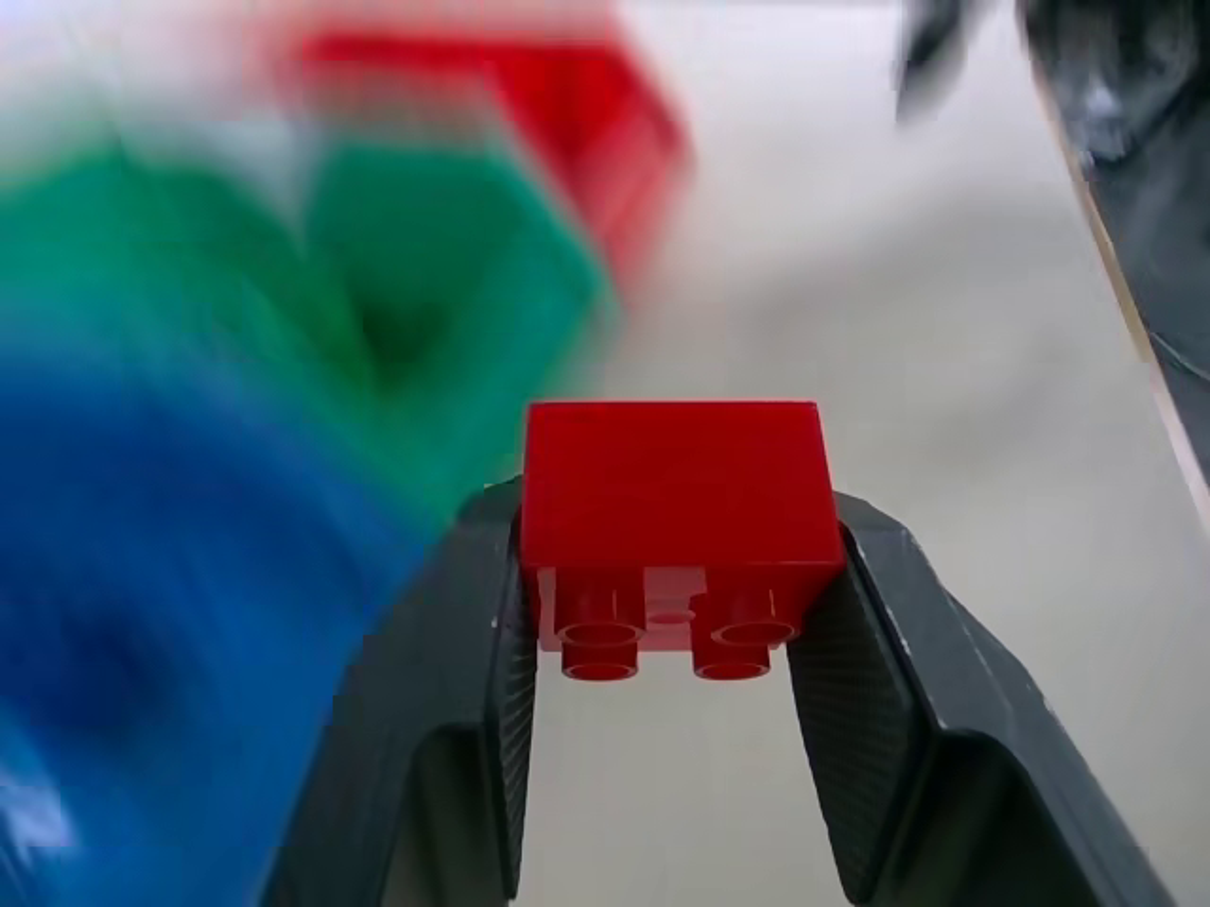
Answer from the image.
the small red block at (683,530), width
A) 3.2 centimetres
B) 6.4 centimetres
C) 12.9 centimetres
A
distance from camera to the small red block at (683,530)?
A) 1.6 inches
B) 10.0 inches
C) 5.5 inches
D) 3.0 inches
D
